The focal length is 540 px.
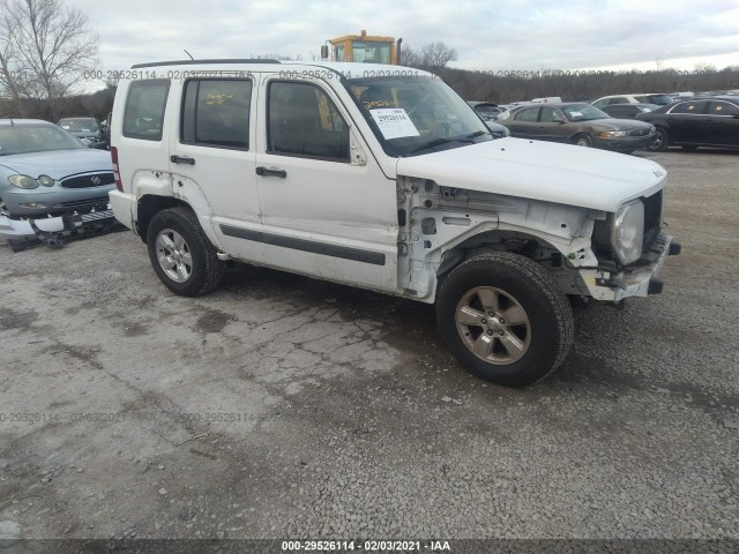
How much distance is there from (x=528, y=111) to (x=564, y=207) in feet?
40.4

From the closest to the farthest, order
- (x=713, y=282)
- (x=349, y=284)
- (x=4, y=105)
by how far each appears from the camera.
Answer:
(x=349, y=284)
(x=713, y=282)
(x=4, y=105)

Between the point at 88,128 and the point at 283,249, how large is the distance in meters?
20.2

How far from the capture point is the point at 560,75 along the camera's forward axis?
185ft

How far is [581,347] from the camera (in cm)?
383

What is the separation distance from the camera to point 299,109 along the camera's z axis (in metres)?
3.89

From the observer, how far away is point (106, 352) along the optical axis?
407cm

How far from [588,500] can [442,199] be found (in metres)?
1.85

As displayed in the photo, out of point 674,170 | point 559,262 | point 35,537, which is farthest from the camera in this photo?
point 674,170

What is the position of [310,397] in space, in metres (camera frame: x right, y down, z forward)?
(-0.37, 0.75, 3.36)

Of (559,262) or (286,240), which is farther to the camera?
(286,240)

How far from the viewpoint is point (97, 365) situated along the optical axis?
3.89 m

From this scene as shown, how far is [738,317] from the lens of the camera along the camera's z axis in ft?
13.7

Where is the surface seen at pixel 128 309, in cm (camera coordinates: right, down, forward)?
(-218, 30, 488)

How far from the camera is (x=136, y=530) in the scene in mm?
2395

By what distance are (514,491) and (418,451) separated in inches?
20.5

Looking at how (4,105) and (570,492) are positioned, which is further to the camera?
(4,105)

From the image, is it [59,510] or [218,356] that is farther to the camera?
[218,356]

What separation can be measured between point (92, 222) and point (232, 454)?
566 centimetres

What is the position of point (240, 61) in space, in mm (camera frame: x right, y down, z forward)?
(-1022, -1709, 4289)

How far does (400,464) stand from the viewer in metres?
2.74

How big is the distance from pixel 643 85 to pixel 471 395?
59.2 meters

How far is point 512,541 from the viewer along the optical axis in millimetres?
2264
